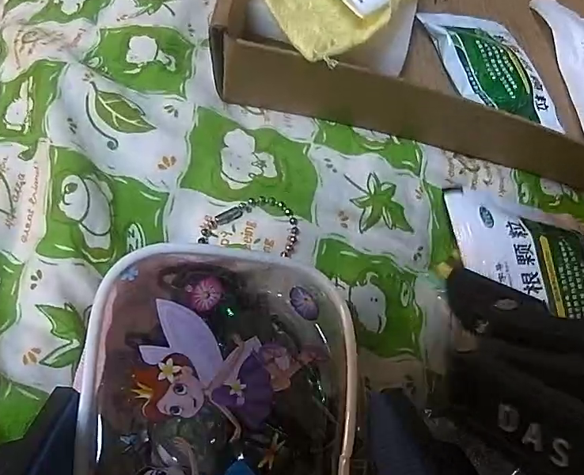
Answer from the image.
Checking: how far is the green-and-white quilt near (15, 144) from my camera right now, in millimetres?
153
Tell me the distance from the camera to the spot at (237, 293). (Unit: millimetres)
120
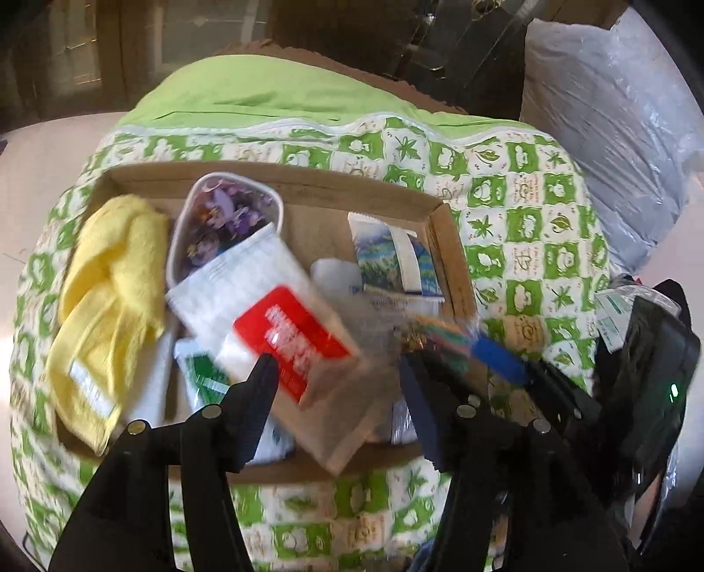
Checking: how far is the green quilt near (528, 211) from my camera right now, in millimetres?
224
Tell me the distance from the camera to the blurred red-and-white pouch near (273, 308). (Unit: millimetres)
145
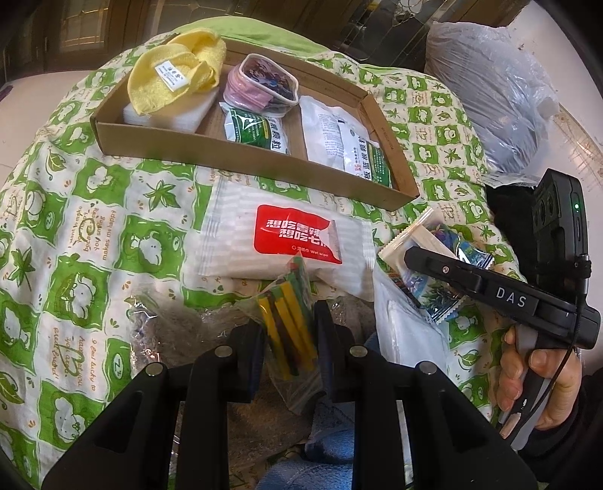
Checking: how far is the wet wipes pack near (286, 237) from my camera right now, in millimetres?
151
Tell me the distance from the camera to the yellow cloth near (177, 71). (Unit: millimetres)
121
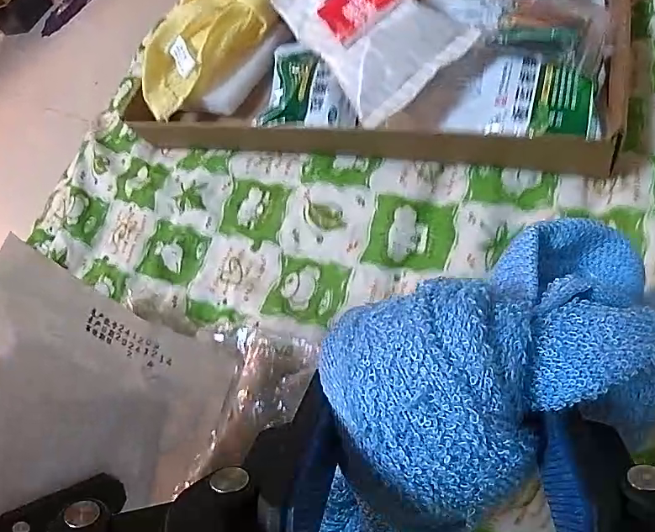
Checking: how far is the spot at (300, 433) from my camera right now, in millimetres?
96
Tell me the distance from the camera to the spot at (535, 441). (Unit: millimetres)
91
